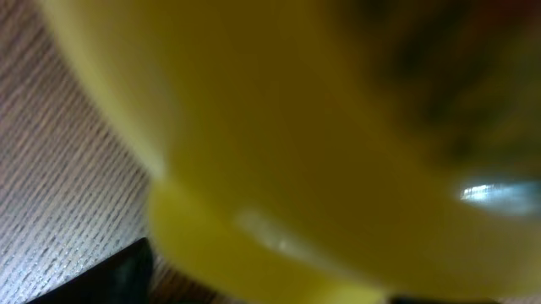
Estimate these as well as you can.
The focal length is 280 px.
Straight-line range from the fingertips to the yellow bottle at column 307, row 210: 24 mm.
